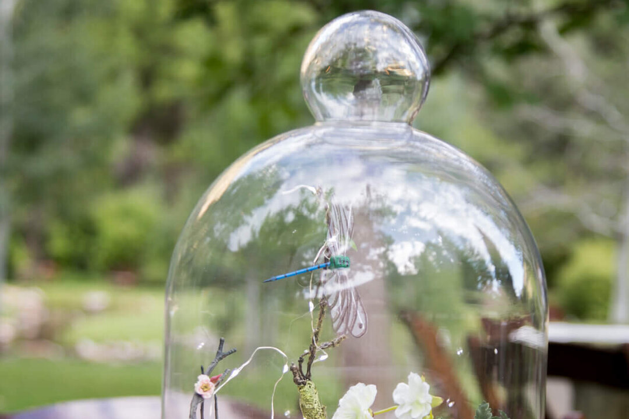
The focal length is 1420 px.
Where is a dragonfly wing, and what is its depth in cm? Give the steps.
Position in the image: (346, 307)
Endpoints: (335, 274), (356, 336)
Size in the image = √((356 − 335)² + (336 − 274)²) = 65 px
Real size ≈ 3.5 cm
Depth = focal length × real size ÷ size in the image = 1420 × 3.5 ÷ 65 = 76.5 cm
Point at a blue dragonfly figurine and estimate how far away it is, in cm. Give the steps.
Position in the image: (336, 273)
Endpoints: (328, 203), (344, 336)
Size in the image = √((344 − 328)² + (336 − 203)²) = 134 px
Real size ≈ 7.2 cm
Depth = focal length × real size ÷ size in the image = 1420 × 7.2 ÷ 134 = 76.3 cm
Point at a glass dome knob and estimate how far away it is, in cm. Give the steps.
Position in the image: (364, 70)
Endpoints: (301, 69), (428, 70)
Size in the image = √((428 − 301)² + (70 − 69)²) = 127 px
Real size ≈ 6.6 cm
Depth = focal length × real size ÷ size in the image = 1420 × 6.6 ÷ 127 = 73.8 cm
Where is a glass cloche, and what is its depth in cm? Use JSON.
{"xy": [346, 378], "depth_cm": 77.0}
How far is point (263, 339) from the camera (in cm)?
78.1
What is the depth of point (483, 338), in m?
0.78
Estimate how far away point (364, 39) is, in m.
0.72
